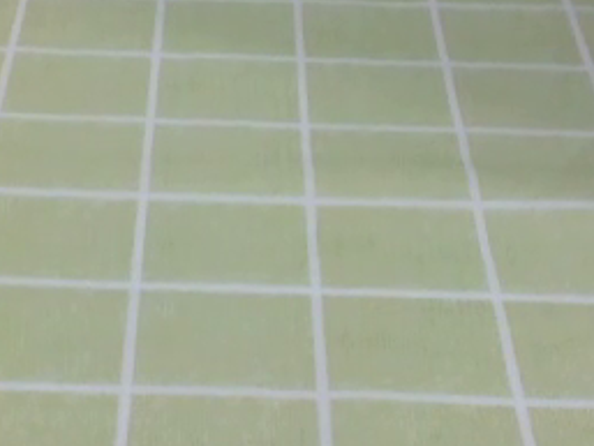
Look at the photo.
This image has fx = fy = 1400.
depth from camera for the point at [12, 391]
Report lengths in cm.
34.2
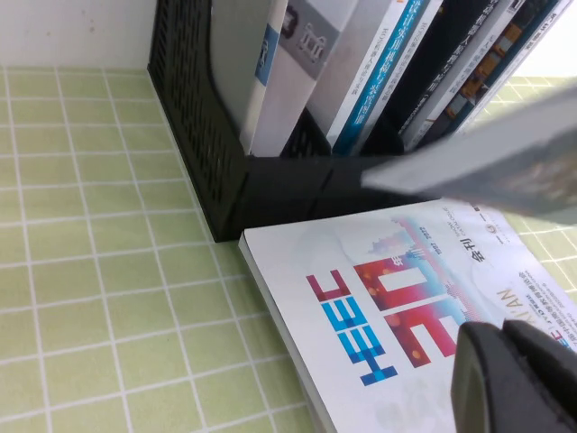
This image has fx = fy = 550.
depth from camera for the holder at [199, 134]
Report lengths in cm.
52.4
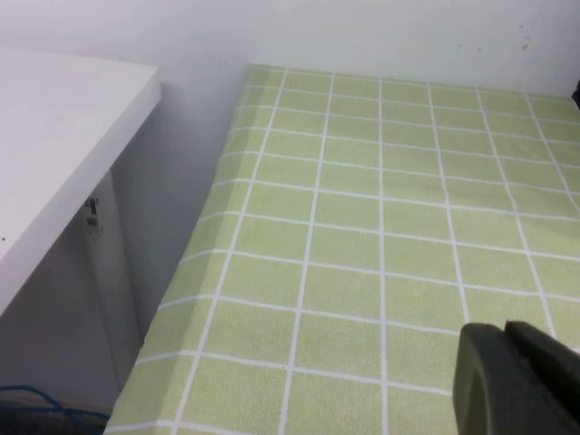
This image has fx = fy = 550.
depth from camera for the point at [153, 173]
Report lengths in cm.
70.3
